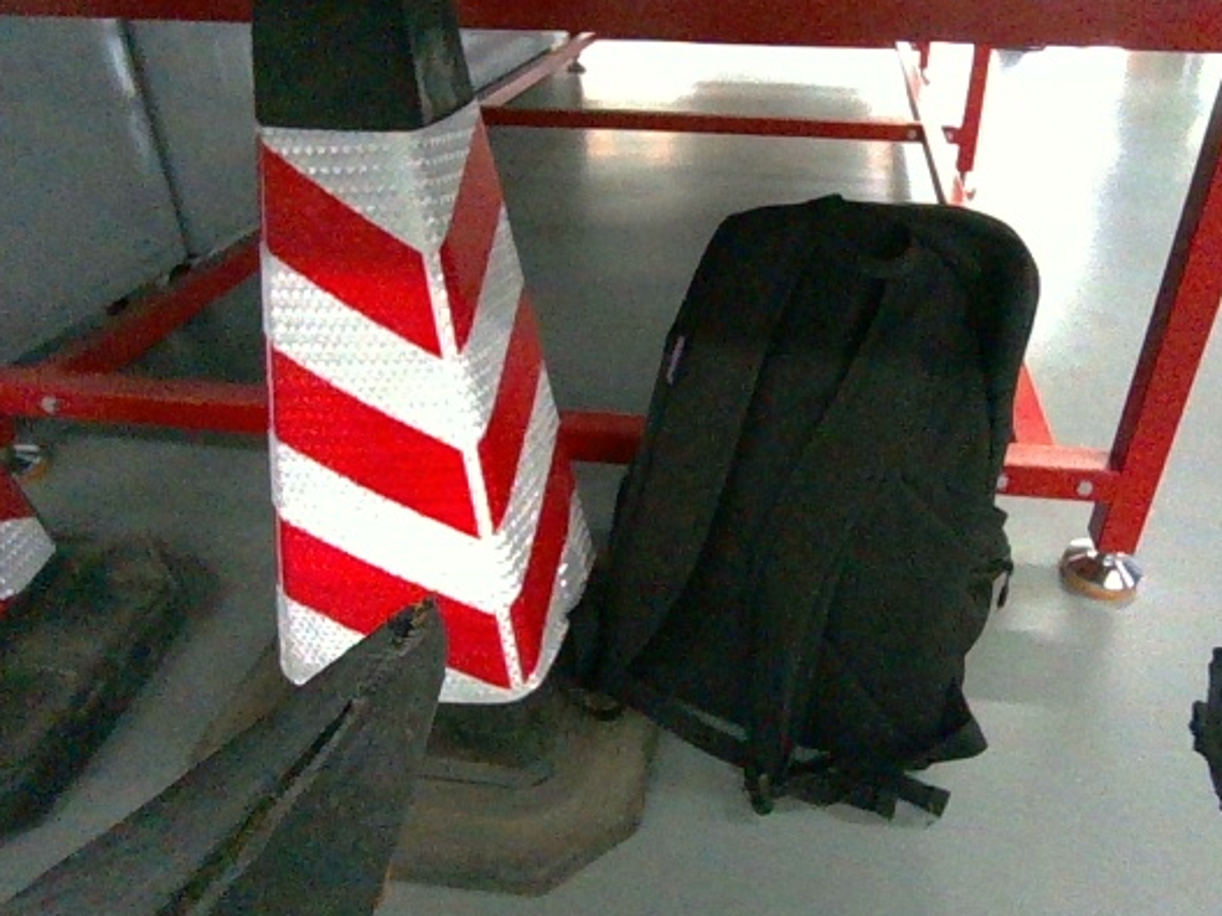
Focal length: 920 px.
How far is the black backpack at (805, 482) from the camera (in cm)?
70.8
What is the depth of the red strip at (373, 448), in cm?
60.1
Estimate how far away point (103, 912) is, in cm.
6.0
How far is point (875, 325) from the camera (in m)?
0.66
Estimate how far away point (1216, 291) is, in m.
0.77
